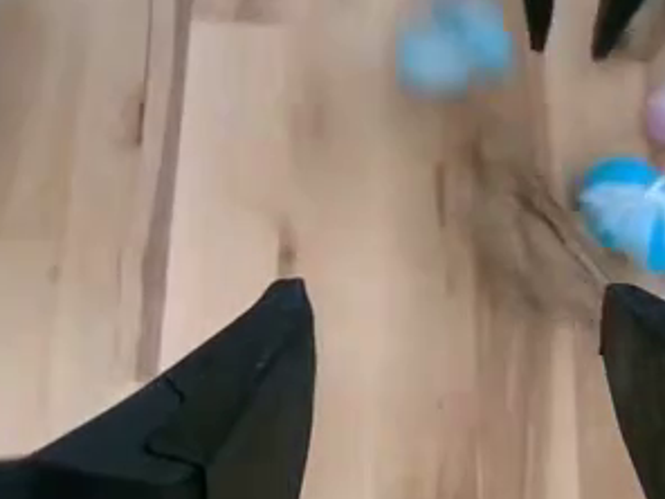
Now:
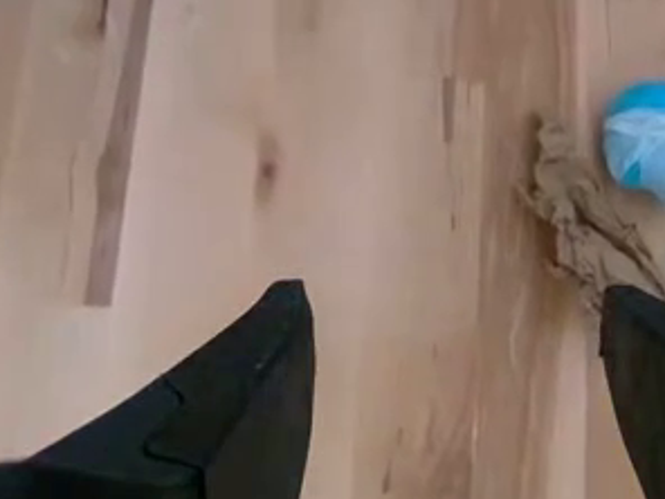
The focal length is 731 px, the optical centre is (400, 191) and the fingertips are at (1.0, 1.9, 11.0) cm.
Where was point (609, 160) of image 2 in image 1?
[584, 229]
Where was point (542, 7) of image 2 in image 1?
[518, 98]
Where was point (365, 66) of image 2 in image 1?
[366, 159]
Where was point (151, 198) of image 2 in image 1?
[189, 285]
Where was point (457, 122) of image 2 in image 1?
[449, 203]
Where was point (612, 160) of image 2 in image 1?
[587, 228]
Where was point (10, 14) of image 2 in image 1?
[61, 134]
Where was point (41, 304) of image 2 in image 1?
[98, 382]
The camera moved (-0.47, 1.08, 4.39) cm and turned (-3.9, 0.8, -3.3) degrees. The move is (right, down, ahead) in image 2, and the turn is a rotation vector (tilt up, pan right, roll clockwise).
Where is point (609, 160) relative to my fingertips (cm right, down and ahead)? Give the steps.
Match in image 1: (584, 229)
Lens distortion: small
Corrected for the turn = (584, 229) rotated by (3.9, -0.8, 3.3) degrees = (572, 189)
Shift in x = 572 - 609 = -37 px
Pixels from centre = 572 - 400 = 172 px
Depth = (focal length · move right - pixels from centre · move ahead) / shift = (731 · (-0.47) - 172 · 4.39) / (-37) = (-343.57 - 755.08) / (-37) = -1098.65 / (-37) = 29.7 cm
Right of the camera = (x - centre x) · depth / focal length = (609 - 400) · 29.7 / 731 = 8.5 cm
Down from the camera = (y - centre y) · depth / focal length = (160 - 191) · 29.7 / 731 = -1.3 cm
From the fingertips = (right, down, depth) - fingertips = (8.5, -1.3, 29.7) - (1.0, 1.9, 11.0) = (7.5, -3.2, 18.7) cm
Between the fingers? no
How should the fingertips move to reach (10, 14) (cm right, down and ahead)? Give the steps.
Match in image 1: (61, 134)
Lens distortion: small
Corrected for the turn = (61, 134) rotated by (3.9, -0.8, 3.3) degrees = (51, 63)
Shift in y = 63 - 14 = 49 px
Pixels from centre = 63 - 191 = -128 px
Depth = (focal length · move down - pixels from centre · move ahead) / shift = (731 · 1.08 - (-128) · 4.39) / 49 = (789.48 - (-561.92)) / 49 = 1351.4 / 49 = 27.6 cm
Right of the camera ≈ -14.9 cm
Down from the camera ≈ -6.8 cm
From the fingertips = (right, down, depth) - fingertips = (-14.9, -6.8, 27.6) - (1.0, 1.9, 11.0) = (-15.9, -8.7, 16.6) cm
Between the fingers? no
